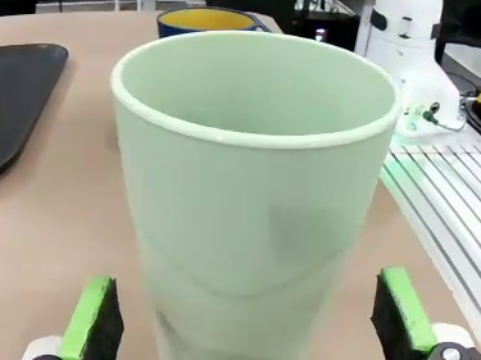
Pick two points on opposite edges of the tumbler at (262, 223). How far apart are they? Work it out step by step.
Physical size ~ 7.0 cm
Edge pixels: (137, 241), (367, 209)
Size in pixels = sqrt((367 - 137)**2 + (241 - 209)**2) = 232 px
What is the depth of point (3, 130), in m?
0.408
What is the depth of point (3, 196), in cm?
32.7
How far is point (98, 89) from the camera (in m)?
0.508
